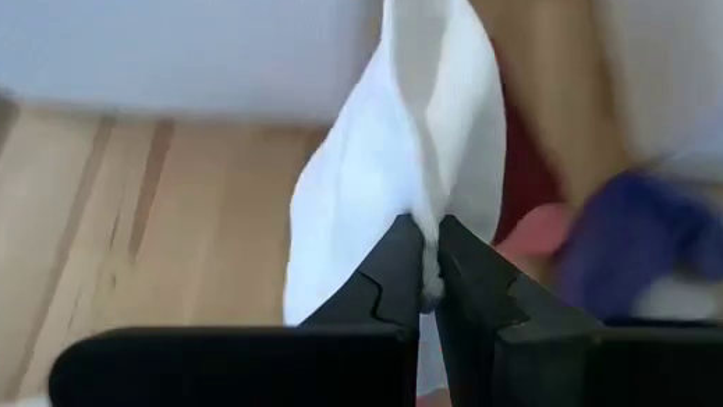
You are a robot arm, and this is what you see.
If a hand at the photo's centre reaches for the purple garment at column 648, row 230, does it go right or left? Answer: Right
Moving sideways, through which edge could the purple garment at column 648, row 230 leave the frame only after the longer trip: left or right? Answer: Left
